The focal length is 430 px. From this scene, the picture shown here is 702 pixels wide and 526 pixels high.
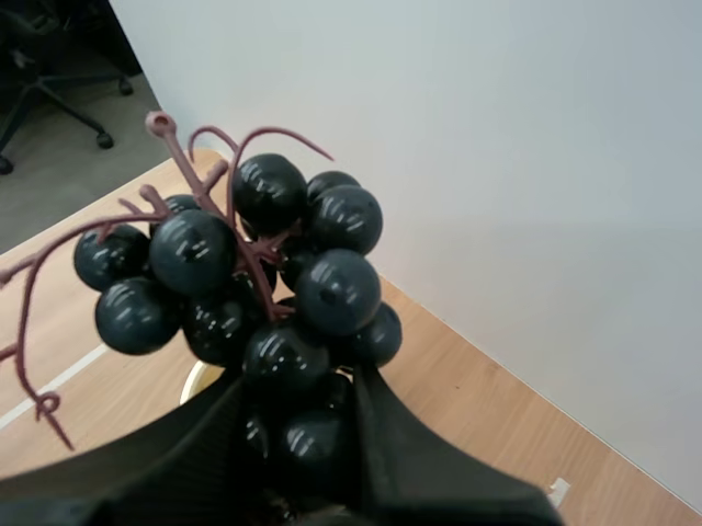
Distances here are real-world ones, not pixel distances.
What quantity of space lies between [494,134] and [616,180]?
8.3cm

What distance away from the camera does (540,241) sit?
32.2 centimetres

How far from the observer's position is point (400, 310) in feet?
1.671

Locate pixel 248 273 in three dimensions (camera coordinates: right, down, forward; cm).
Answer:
(-2.9, 0.2, 11.7)

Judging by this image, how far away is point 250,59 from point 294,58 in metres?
0.085

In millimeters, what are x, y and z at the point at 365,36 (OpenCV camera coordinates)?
(9, -176, 322)

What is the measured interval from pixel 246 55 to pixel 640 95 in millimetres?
389

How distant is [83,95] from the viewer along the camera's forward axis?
209.8cm

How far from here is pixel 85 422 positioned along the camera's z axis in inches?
17.05

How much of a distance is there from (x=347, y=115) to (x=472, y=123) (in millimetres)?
140

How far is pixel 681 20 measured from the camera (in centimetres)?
18.5

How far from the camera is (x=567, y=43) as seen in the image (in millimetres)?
222

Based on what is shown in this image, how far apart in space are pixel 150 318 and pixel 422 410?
381 millimetres

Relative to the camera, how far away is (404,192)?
0.409m

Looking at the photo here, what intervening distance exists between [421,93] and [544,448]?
35.2cm

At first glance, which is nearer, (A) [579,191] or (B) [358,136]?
(A) [579,191]

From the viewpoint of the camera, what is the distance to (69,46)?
6.955 feet

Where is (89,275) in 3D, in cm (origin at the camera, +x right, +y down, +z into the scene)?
(-7.0, 0.2, 11.2)

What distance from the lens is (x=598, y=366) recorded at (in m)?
0.359

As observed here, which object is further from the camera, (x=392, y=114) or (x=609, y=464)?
(x=609, y=464)

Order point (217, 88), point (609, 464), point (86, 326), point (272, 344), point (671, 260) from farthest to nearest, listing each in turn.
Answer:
1. point (217, 88)
2. point (86, 326)
3. point (609, 464)
4. point (671, 260)
5. point (272, 344)

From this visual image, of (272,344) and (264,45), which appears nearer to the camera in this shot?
(272,344)

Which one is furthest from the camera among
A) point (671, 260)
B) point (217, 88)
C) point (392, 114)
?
point (217, 88)
